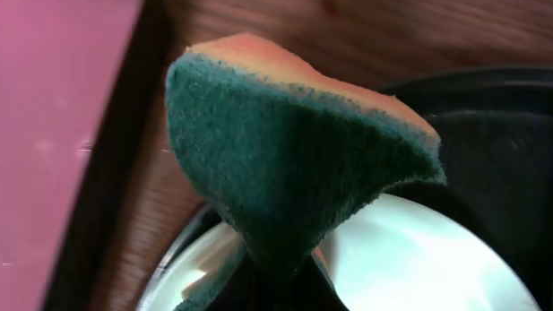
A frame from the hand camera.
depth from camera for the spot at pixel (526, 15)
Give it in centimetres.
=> 14.7
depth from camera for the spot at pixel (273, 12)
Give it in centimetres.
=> 15.2
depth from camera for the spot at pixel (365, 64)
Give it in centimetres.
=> 14.9
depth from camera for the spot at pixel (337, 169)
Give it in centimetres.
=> 6.8
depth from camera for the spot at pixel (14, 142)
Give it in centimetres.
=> 15.1
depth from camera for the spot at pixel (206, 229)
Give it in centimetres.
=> 13.3
